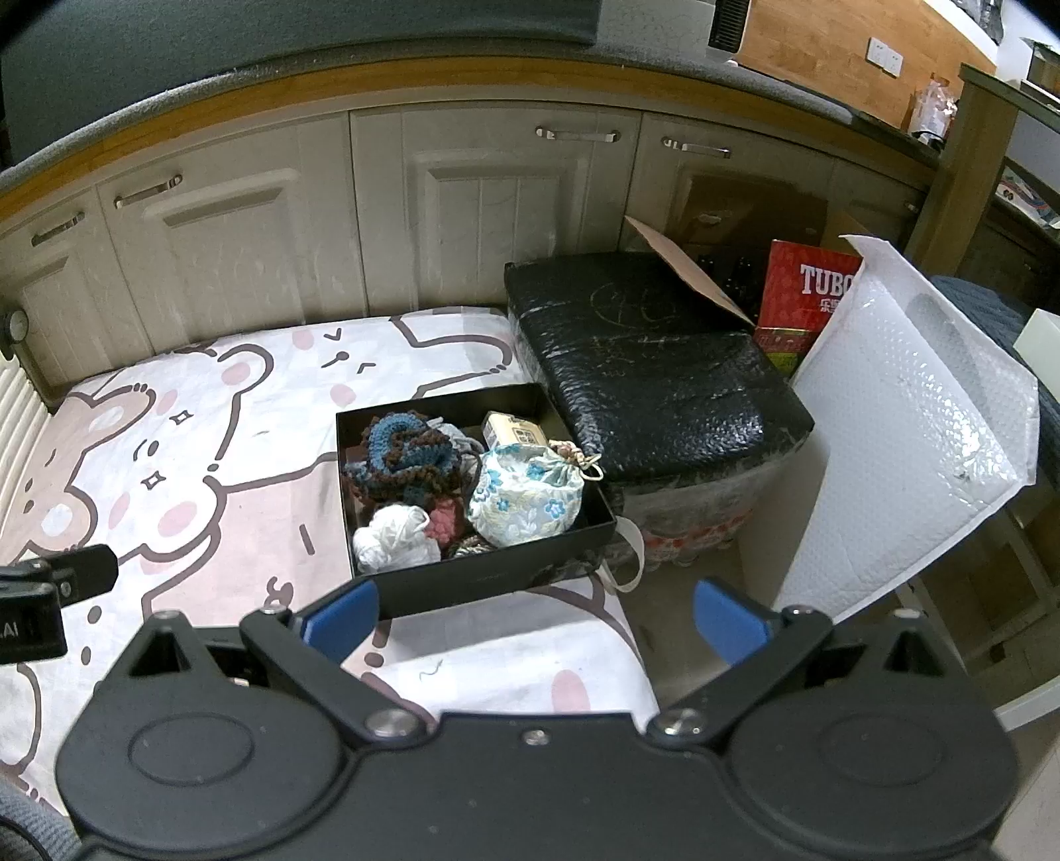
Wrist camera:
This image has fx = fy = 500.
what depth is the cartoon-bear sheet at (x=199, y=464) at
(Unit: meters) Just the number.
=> 0.430
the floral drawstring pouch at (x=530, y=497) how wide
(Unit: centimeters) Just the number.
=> 8.3
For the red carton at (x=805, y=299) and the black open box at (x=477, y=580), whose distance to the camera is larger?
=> red carton
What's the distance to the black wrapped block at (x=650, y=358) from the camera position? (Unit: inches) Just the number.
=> 18.7
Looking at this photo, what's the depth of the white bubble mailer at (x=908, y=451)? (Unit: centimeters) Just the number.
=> 35.8
